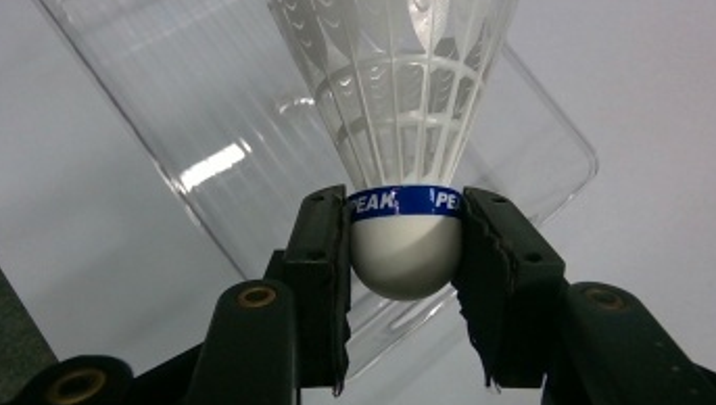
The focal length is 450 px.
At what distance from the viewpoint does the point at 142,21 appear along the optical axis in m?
0.261

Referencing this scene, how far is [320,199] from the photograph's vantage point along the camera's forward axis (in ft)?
0.342

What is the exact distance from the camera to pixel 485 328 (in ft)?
0.273

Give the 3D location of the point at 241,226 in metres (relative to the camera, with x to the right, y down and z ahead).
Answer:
(-0.063, 0.013, 0.243)

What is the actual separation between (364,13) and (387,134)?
0.92 inches

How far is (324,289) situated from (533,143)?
248 mm

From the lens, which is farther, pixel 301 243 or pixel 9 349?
pixel 9 349

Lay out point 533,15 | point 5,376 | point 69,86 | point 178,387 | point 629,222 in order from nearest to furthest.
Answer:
point 178,387, point 69,86, point 629,222, point 533,15, point 5,376

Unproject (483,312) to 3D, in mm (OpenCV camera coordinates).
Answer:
(24, 21, 85)

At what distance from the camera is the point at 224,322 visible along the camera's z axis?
6.5cm

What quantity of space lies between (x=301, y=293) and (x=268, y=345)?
0.055 ft

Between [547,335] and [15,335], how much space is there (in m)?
0.841

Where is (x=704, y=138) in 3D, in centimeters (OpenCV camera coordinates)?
(24.3, -4.5, 31.5)

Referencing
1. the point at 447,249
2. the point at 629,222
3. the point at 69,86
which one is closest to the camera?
the point at 447,249

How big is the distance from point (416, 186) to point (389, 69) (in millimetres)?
24

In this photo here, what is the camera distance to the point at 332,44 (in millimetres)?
90

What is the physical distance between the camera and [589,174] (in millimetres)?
291

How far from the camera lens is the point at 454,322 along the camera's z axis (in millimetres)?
251

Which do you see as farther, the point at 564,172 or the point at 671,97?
the point at 671,97

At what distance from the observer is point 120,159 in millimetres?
240

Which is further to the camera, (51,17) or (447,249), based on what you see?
(51,17)

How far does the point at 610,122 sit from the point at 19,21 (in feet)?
1.184

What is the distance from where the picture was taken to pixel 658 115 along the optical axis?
312 millimetres
